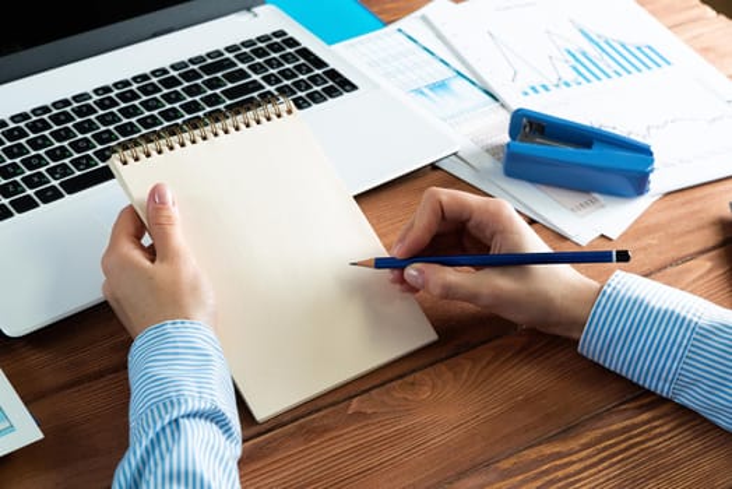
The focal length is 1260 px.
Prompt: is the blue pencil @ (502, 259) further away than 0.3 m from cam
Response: yep

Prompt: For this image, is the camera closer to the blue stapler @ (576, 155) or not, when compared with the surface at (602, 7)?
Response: yep

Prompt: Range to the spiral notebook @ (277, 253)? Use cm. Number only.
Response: 78.9

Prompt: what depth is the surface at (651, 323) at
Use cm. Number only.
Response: 77.9

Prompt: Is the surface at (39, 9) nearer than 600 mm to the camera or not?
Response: nope

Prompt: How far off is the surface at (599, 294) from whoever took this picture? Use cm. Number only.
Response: 78.7

